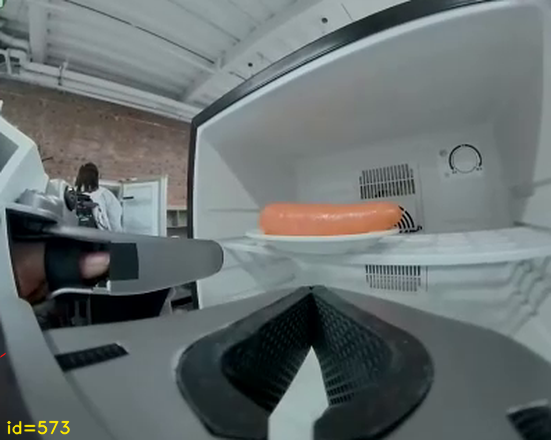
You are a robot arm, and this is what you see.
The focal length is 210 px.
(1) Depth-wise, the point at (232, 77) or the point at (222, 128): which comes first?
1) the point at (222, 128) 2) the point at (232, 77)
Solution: 1
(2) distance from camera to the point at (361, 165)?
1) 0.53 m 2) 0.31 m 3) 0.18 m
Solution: 2
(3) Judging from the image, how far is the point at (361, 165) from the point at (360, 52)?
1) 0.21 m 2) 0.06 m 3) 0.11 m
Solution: 1
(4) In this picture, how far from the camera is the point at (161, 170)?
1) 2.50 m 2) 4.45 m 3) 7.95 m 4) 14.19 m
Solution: 1
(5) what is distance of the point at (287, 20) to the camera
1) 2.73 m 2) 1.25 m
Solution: 2
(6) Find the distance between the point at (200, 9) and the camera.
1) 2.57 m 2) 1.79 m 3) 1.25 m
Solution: 3
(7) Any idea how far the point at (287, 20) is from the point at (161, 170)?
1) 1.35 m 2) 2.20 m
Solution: 2
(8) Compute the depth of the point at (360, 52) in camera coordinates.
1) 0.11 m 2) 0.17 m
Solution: 1
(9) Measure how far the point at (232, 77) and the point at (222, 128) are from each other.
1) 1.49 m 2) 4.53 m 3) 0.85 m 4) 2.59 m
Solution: 4
